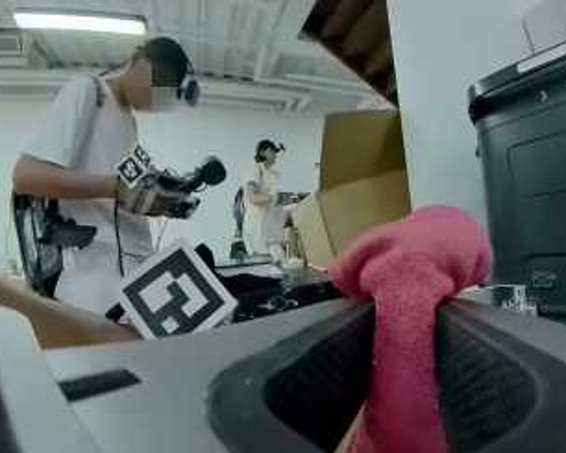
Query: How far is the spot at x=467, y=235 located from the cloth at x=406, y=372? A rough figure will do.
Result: About 59 millimeters.
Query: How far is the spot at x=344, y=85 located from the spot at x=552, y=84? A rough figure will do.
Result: About 2919 millimeters.
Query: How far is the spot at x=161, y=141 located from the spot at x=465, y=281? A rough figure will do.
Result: About 3621 millimeters.
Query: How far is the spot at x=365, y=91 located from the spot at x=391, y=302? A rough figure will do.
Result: About 3460 millimeters.
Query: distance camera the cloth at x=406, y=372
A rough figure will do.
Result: About 97 millimeters.
